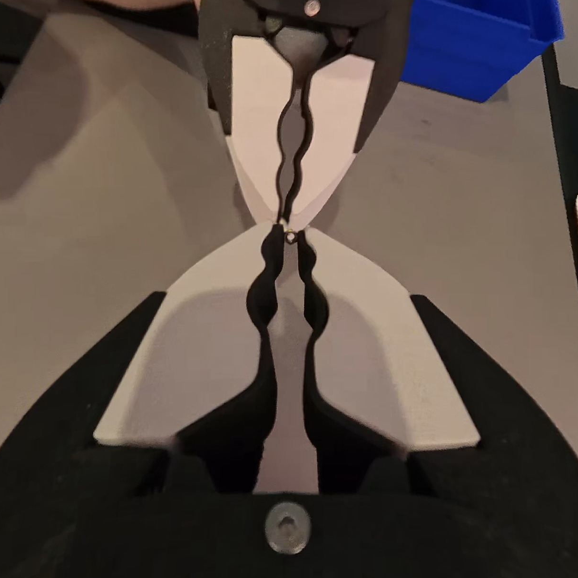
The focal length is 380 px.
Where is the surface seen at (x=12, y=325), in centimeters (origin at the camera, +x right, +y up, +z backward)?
(-19.9, -2.5, -27.9)

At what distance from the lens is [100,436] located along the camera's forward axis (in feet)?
0.212

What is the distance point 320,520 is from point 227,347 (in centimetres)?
3.8

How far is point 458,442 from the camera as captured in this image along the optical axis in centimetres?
6.5

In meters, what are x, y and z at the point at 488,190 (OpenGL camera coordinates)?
(0.216, 0.108, -0.406)

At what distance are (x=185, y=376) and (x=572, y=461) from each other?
0.066m

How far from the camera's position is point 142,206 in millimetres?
323

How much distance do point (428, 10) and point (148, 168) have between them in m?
0.295

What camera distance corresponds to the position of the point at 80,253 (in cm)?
30.2

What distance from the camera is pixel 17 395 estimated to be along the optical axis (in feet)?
0.880

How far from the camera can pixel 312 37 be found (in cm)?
17.3

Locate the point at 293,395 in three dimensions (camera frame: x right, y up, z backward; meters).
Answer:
(0.003, -0.081, -0.305)

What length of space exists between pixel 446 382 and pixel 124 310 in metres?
0.273

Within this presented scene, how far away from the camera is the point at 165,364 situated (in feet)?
0.251

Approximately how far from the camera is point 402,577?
1.85 inches

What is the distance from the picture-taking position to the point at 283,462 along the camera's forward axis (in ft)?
0.953
